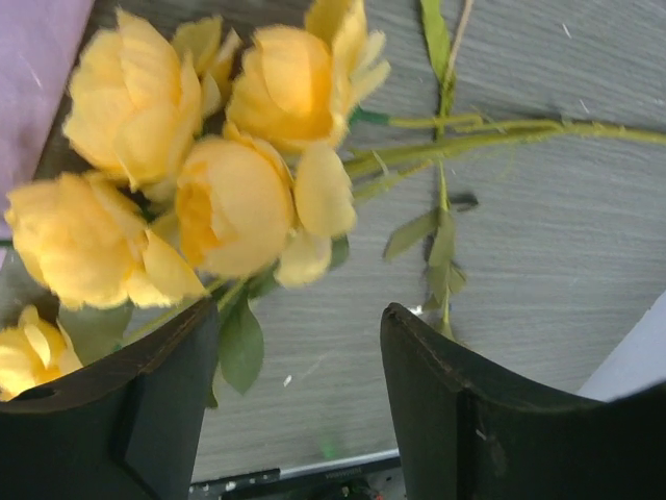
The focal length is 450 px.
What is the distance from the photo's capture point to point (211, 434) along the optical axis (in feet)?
0.903

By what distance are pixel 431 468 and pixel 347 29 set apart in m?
0.116

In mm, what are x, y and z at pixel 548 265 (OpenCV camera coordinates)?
(148, 10, 318)

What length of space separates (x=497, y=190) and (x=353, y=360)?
5.32 inches

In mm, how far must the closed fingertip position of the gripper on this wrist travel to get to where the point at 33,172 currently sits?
103

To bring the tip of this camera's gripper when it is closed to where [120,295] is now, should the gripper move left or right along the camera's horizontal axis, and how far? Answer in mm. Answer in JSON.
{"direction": "left", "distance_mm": 57}

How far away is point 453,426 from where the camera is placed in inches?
3.13

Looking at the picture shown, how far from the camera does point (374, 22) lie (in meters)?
0.171

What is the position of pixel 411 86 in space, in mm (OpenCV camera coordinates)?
(33, -69, 194)

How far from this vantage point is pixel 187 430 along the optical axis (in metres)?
0.111

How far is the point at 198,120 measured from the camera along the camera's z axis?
0.435ft

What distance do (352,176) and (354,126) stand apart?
2.1 centimetres

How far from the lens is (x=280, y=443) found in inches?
12.25

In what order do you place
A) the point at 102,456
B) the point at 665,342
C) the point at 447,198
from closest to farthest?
the point at 102,456 < the point at 447,198 < the point at 665,342

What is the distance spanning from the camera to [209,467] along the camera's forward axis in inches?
11.61

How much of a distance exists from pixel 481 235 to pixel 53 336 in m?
0.223

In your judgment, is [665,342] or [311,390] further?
[665,342]

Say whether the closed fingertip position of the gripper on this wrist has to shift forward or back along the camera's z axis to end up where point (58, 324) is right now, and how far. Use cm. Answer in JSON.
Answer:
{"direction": "forward", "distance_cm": 2.2}

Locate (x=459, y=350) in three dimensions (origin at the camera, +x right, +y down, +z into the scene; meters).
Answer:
(0.028, 0.022, 0.100)

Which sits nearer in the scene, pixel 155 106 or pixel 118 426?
pixel 118 426

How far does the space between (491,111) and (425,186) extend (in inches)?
1.82

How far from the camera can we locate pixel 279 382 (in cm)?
27.2

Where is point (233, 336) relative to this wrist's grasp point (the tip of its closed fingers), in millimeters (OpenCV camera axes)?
(-32, 19, 48)

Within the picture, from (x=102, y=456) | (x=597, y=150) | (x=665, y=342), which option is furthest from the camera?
(x=665, y=342)

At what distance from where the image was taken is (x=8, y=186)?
148 millimetres

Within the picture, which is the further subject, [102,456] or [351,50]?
[351,50]

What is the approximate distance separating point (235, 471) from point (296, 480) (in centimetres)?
6.0
